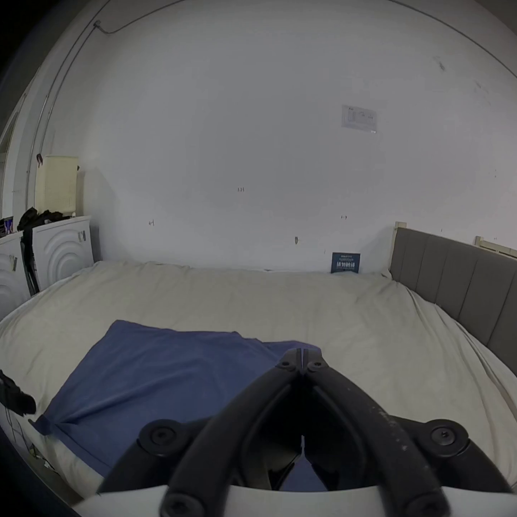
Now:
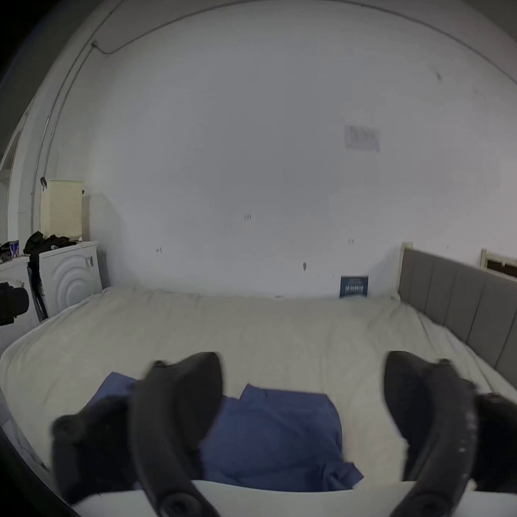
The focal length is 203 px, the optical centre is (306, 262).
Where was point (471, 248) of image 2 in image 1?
[465, 236]
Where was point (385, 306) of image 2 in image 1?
[375, 283]
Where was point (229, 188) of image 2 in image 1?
[224, 161]
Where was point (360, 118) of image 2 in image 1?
[359, 98]
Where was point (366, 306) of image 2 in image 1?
[356, 281]
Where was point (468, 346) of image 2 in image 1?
[458, 323]
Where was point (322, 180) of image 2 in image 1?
[318, 156]
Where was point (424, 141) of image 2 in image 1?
[422, 125]
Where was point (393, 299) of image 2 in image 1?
[384, 277]
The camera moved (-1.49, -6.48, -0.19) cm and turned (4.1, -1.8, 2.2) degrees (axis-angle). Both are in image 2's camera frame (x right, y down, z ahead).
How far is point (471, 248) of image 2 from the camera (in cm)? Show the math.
Match in image 1: (465, 236)
Lens distortion: too large to triangulate
Estimated depth ≈ 123.7 cm
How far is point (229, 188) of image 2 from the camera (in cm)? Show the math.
Match in image 1: (224, 161)
Lens distortion: too large to triangulate
Estimated depth ≈ 109.3 cm
